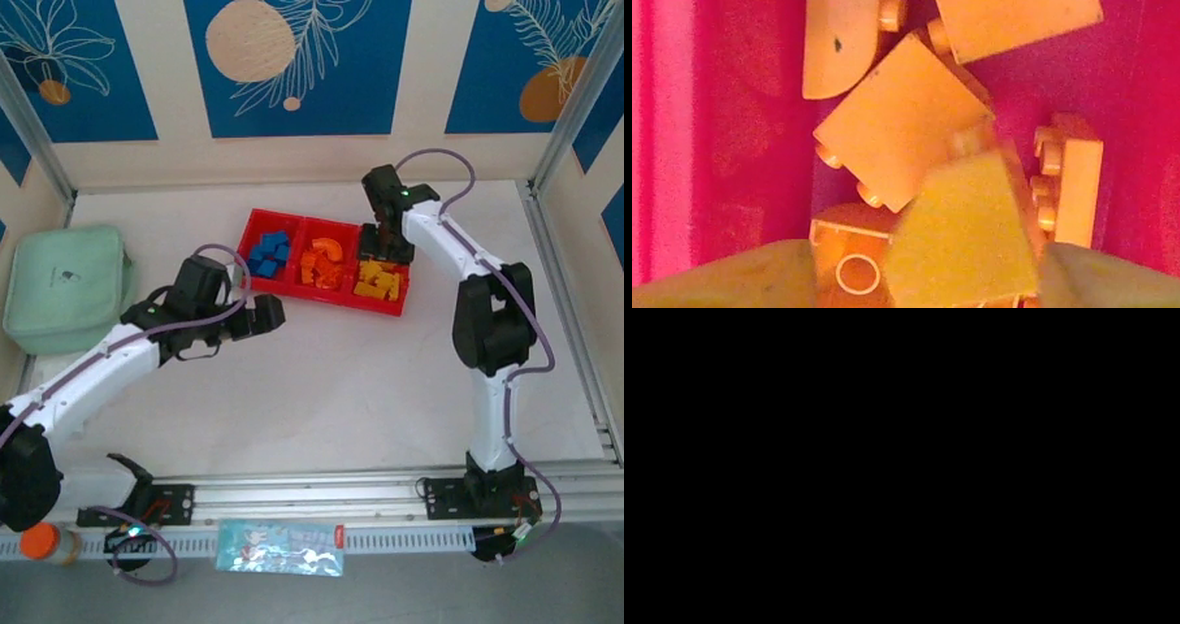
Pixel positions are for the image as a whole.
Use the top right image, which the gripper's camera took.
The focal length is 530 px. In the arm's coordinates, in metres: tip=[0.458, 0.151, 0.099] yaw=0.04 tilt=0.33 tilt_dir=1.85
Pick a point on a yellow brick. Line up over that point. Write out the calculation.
Yellow brick: pixel (955, 243)
Going straight down, the gripper lands at: (934, 237)
Error right in the image ≈ 0.004 m
Error up in the image ≈ -0.001 m
Image right, in the arm's axes = (cos(yaw), sin(yaw)) = (cos(0.04), sin(0.04)) = (0.999, 0.040)
Image up, in the arm's axes = (-sin(yaw), cos(yaw)) = (-0.040, 0.999)
Move = error right · image right + error up · image up = 0.004 · (0.999, 0.040) + (-0.001) · (-0.040, 0.999) = (0.004, -0.001) m
Goal = tip + move = (0.458, 0.151) + (0.004, -0.001) = (0.462, 0.150) m
Length of the move = √(0.004² + (-0.001)²) = 0.004 m
Lined up already (within 0.02 m)? 0.004 < 0.02, so yes
